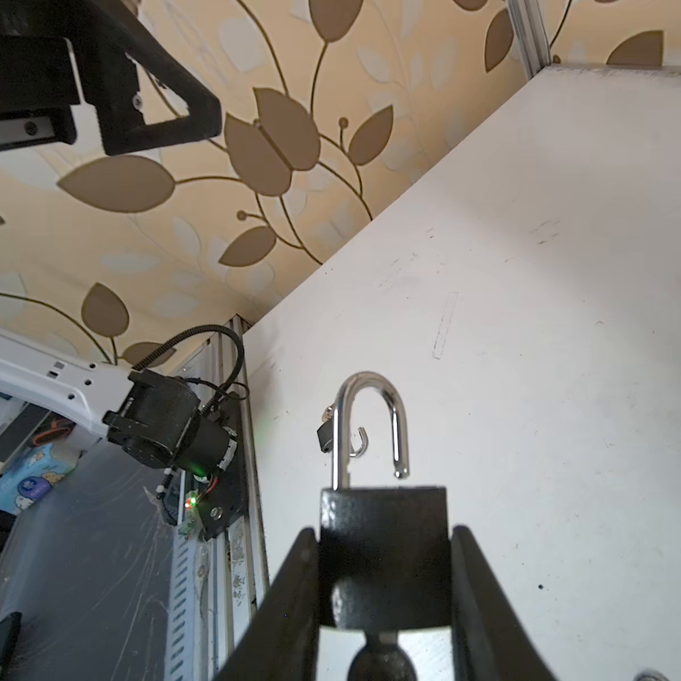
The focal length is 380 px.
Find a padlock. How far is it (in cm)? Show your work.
Position in the image: (386, 573)
Opposite edges: (321, 503), (446, 501)
Size in the image = √((446 - 321)² + (503 - 501)²) = 125 px
Physical size ≈ 3.0 cm
Depth = focal length × physical size / size in the image = 380 × 3.0 / 125 = 9.1 cm
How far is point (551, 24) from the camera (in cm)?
65.8
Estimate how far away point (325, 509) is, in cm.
9.2
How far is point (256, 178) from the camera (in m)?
0.66
